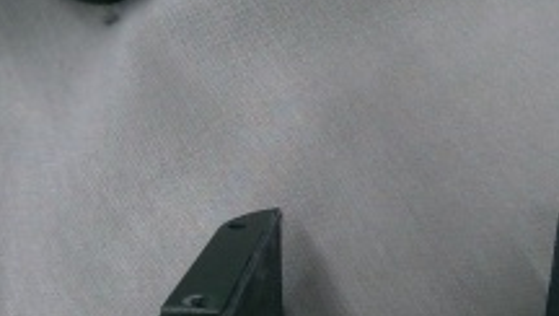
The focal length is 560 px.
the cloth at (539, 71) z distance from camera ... 126 mm.
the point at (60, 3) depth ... 151 mm.
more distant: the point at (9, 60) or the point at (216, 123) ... The point at (9, 60).
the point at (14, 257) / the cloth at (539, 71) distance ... 115 mm.
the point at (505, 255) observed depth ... 92 mm.
